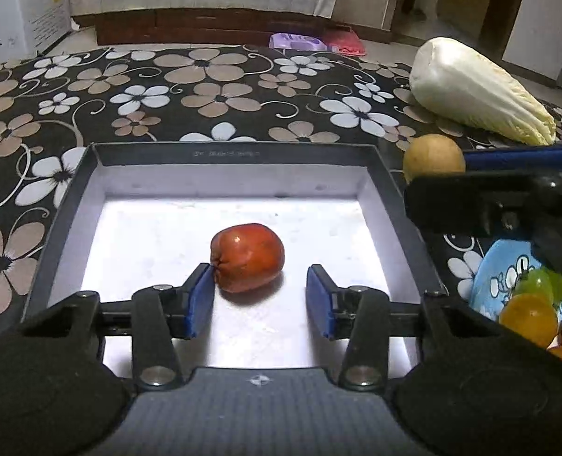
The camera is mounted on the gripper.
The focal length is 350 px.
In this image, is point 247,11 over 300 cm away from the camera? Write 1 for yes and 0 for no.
0
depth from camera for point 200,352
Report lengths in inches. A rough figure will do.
6 in.
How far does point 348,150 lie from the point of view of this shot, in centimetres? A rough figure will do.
20 cm.
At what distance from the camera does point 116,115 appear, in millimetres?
265 mm.
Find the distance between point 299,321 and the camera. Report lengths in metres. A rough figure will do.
0.17 m.
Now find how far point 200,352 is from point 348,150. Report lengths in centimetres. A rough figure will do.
14 cm.
